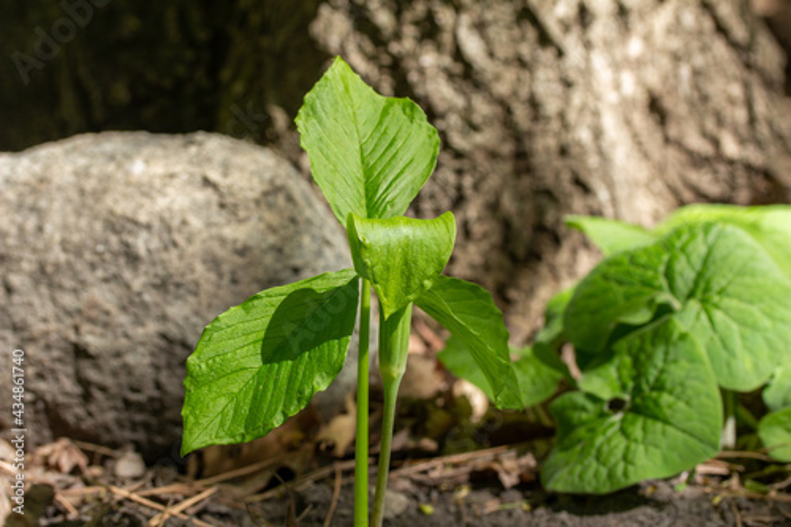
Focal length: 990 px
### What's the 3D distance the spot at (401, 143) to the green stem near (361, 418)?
4.9 inches

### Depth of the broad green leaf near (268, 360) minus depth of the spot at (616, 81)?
-16.4 inches

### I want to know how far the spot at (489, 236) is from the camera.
32.3 inches

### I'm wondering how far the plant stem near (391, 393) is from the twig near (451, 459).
8.1 inches

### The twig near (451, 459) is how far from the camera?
25.3 inches

